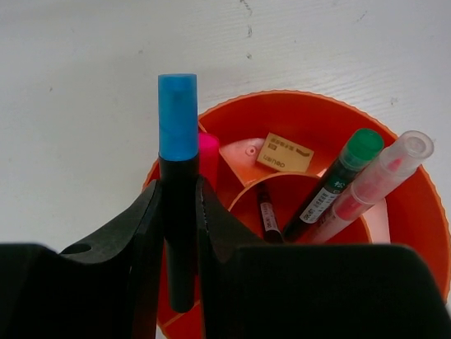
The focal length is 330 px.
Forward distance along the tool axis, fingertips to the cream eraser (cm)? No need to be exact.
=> 5
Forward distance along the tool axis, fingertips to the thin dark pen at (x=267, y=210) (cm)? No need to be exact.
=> 1
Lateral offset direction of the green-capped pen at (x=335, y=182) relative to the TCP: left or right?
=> right
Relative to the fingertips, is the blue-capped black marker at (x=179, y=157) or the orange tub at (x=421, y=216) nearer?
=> blue-capped black marker
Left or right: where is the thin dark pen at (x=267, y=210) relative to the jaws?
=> right
